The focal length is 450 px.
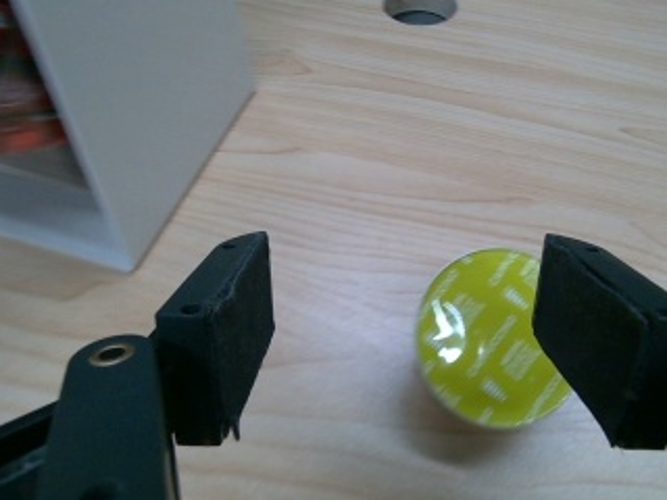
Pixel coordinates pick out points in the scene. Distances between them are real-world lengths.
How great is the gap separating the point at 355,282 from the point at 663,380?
0.126m

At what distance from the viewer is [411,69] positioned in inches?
10.28

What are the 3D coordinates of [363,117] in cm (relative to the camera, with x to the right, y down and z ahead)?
(1.6, -7.1, 24.1)

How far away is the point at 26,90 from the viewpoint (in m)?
0.137

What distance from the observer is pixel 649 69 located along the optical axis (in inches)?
9.89

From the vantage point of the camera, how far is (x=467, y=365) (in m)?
0.131

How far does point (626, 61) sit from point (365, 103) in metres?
0.160

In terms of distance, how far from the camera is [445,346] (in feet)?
0.441

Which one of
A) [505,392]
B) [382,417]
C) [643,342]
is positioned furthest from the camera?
[382,417]

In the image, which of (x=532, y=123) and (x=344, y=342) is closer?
(x=344, y=342)

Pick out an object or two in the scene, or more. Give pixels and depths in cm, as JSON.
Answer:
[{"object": "tabletop", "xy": [570, 134], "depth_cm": 22.5}]

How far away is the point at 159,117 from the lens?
0.189m

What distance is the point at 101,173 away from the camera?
16.6 centimetres

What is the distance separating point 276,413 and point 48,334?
9.7 centimetres

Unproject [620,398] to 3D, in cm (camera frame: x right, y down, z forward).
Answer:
(4.8, 2.5, 7.3)

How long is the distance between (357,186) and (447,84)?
0.091 metres

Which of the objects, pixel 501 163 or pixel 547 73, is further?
pixel 547 73

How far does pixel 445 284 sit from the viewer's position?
145 mm
